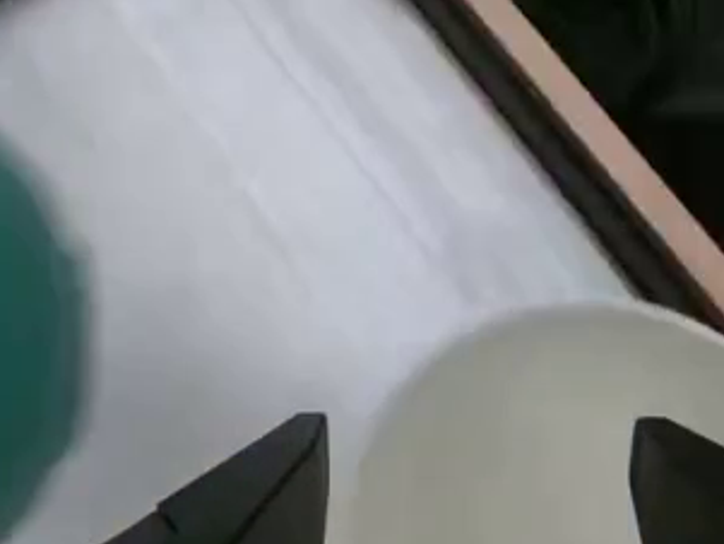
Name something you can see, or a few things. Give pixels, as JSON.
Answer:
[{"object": "cream bowl", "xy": [592, 518]}]

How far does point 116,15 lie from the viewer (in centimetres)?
52.0

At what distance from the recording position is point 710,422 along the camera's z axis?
25.4cm

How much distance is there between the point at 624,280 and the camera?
15.71 inches

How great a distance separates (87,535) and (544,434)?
0.795ft

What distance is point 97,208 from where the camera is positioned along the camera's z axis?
1.530 feet

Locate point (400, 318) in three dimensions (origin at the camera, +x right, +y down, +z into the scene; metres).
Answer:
(0.021, 0.025, 0.410)

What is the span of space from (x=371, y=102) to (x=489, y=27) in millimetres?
83

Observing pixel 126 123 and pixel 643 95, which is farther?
pixel 643 95

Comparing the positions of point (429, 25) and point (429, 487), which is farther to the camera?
point (429, 25)

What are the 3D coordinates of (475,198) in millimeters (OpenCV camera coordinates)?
(63, -40, 431)

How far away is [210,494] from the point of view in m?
0.079

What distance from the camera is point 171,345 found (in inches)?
16.70

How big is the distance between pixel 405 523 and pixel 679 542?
0.194 meters

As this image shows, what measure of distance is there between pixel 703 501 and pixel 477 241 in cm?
34.4

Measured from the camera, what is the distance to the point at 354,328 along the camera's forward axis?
1.352ft

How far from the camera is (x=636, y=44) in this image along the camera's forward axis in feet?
2.273

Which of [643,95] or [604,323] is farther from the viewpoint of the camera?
[643,95]
